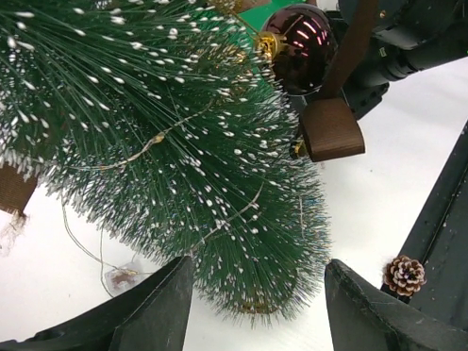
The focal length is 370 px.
To grasp the pinecone located at 405,273, the jaws have to slide right.
The forward offset of the pinecone located at 405,273 from the gripper's fingertips along the gripper's axis is 12.4 cm.
Looking through the camera, the dark red bauble located at 300,65 is about 15.6 cm away.
With the gripper as reference, the dark red bauble located at 300,65 sits to the right.
